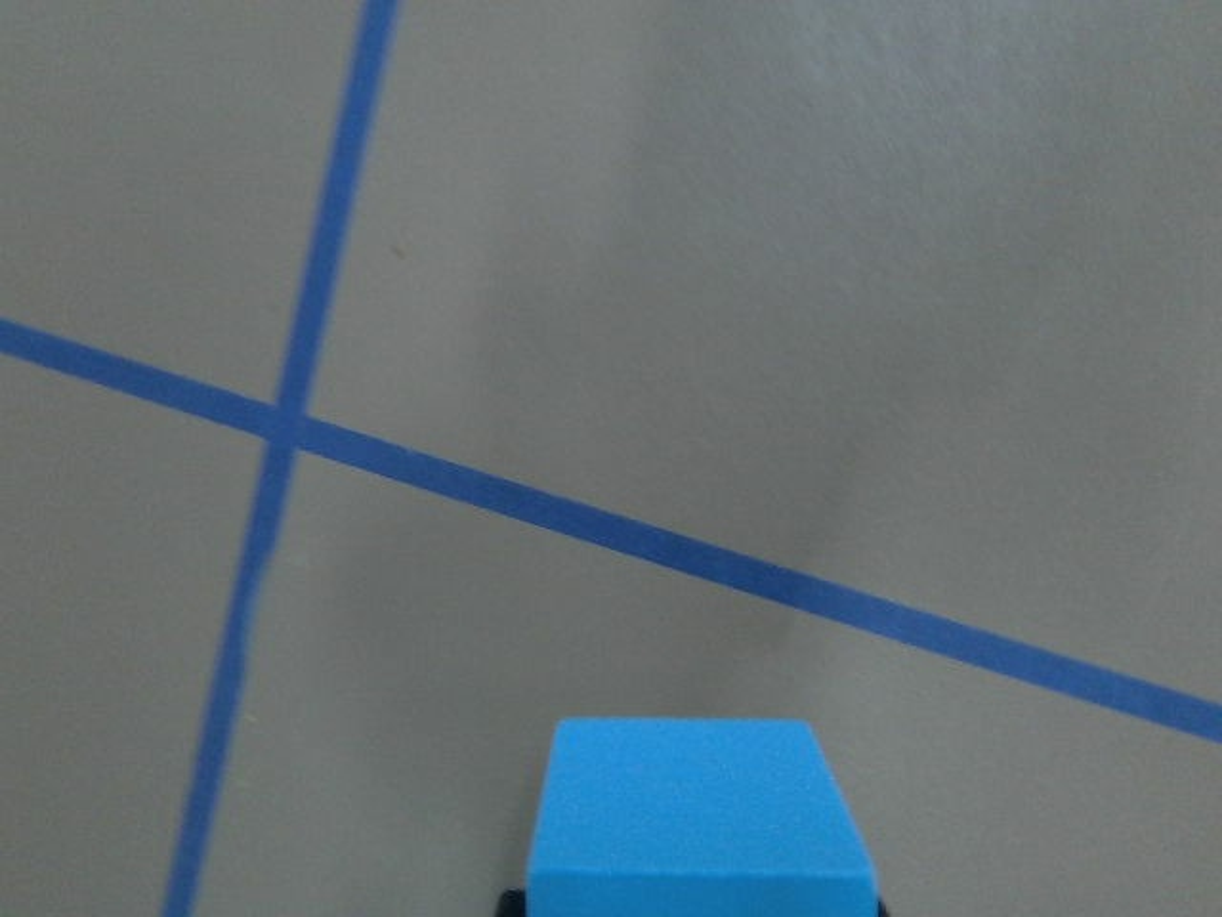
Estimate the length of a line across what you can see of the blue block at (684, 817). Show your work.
Actual span ≈ 4.7 cm
Endpoints: (539, 817), (850, 817)
Span in pixels = 850 - 539 = 311 px
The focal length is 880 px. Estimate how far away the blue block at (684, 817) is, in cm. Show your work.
Distance = focal length · actual span / span in pixels = 880 · 4.7 / 311 = 13.3 cm
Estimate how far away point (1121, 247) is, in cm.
23.1
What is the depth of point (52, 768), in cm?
27.9
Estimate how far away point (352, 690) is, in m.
0.263
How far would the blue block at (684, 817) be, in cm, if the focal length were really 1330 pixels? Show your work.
Distance = focal length · actual span / span in pixels = 1330 · 4.7 / 311 = 20.1 cm
